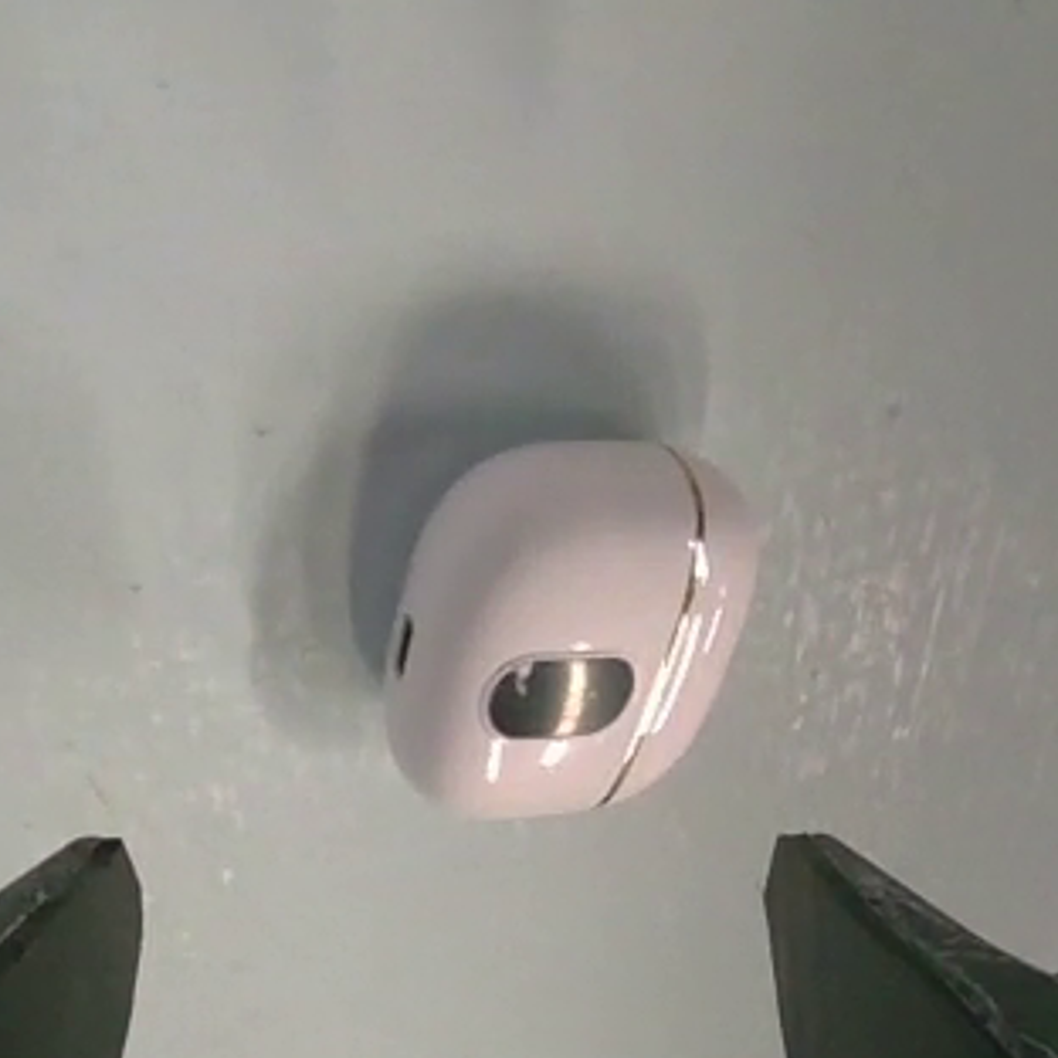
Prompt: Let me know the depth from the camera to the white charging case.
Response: 17.2 centimeters.

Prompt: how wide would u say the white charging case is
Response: 4.2 centimeters.

